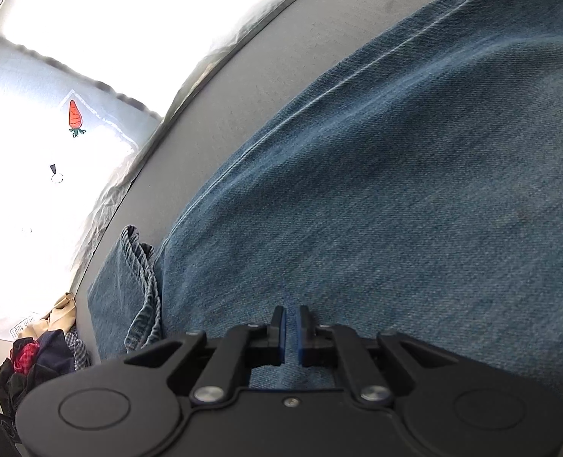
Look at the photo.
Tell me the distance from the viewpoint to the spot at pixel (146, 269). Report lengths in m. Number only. 0.271
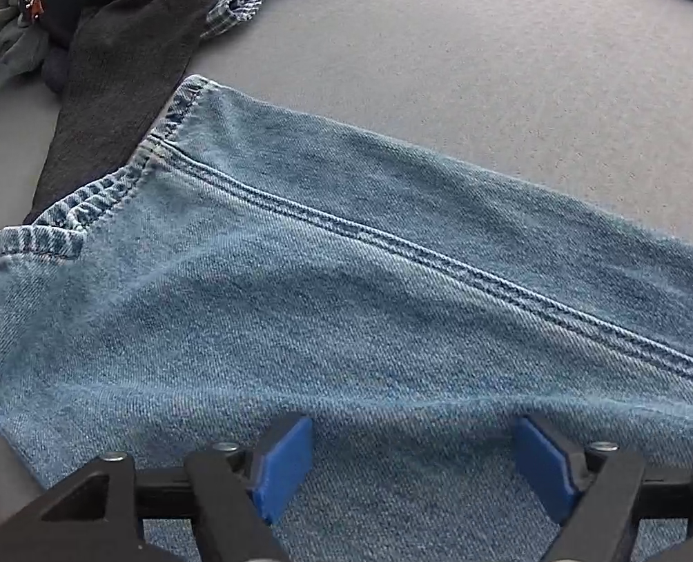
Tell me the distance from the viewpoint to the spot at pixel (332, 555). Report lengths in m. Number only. 0.152
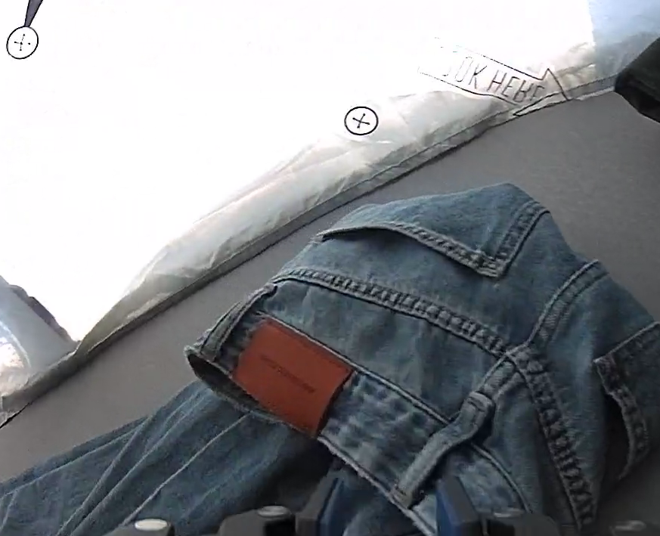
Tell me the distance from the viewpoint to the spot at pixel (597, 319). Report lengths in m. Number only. 0.220
